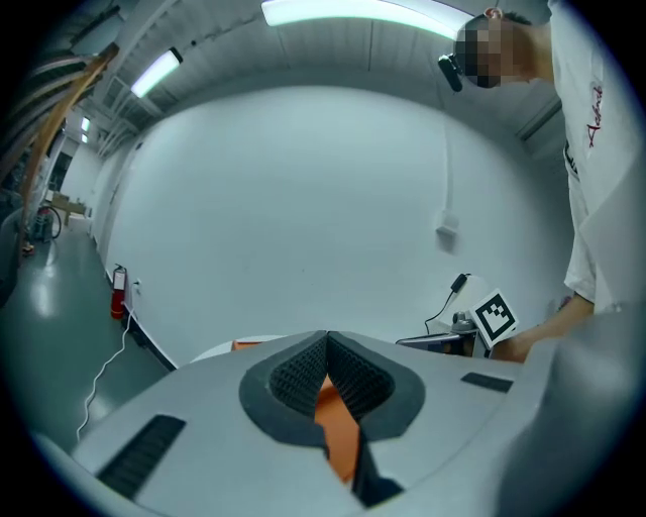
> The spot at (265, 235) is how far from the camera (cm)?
62.8 centimetres.
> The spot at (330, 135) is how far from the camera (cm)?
66.0 centimetres.
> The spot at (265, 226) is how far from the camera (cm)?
63.3 centimetres.
